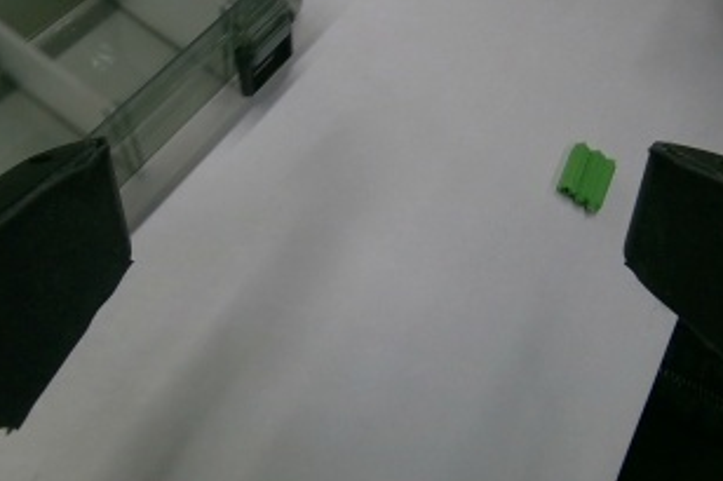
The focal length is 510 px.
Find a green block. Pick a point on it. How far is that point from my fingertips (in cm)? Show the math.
Where the fingertips would meet: pixel (369, 179), depth ≈ 10.8 cm
Green block: pixel (583, 177), depth ≈ 20.6 cm
Forward = object depth − fingertip depth = 20.6 − 10.8 = 9.8 cm
Right of the fingertips ≈ 9.1 cm
Down from the fingertips ≈ -0.6 cm
Distance = √(forward² + right² + down²) = √(9.8² + 9.1² + (-0.6)²) = 13.4 cm
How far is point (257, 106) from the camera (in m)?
0.19
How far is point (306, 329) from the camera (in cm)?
16.7
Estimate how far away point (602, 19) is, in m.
0.25
